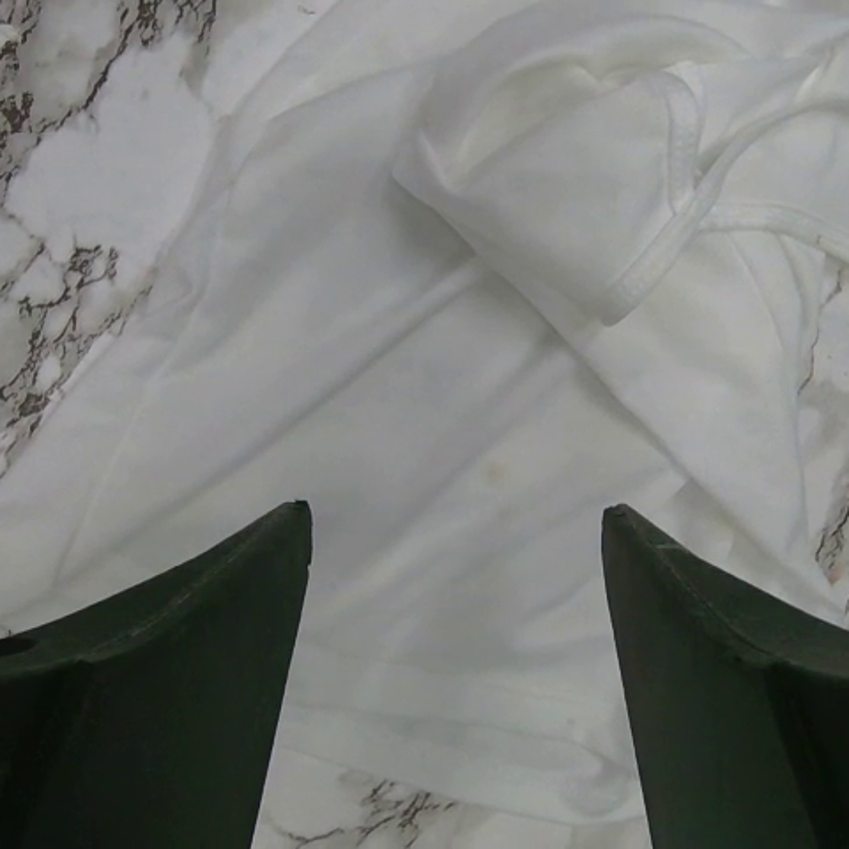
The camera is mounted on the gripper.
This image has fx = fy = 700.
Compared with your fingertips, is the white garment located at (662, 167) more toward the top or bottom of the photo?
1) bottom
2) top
2
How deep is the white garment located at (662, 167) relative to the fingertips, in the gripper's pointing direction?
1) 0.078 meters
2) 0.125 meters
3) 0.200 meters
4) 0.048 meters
1
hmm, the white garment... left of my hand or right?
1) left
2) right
2
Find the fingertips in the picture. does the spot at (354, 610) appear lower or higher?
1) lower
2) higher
1
